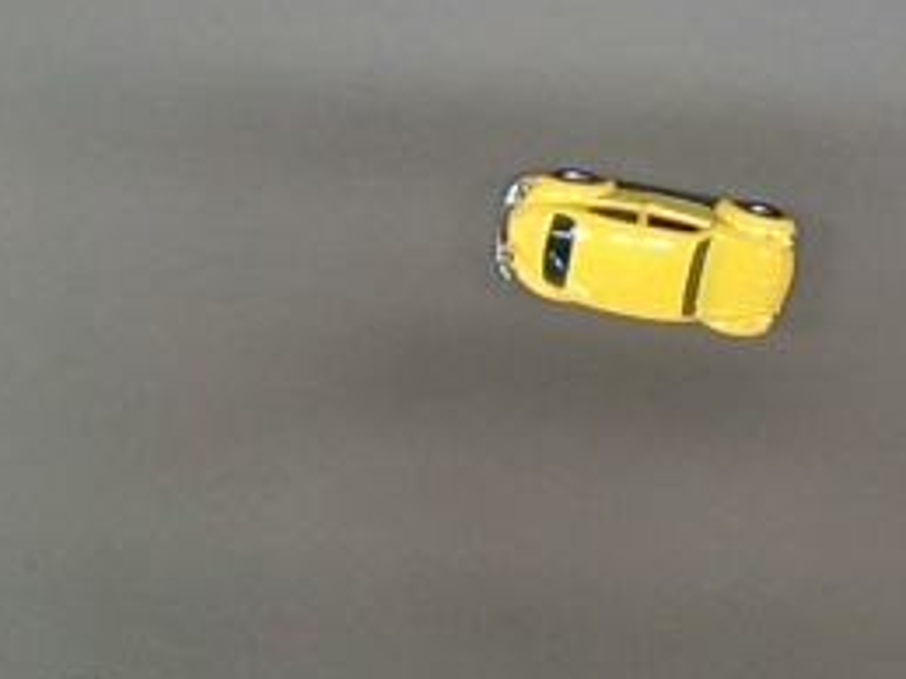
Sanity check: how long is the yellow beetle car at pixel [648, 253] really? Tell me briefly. Somewhere around 0.106 m.
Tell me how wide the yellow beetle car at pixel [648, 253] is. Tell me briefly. 0.048 m
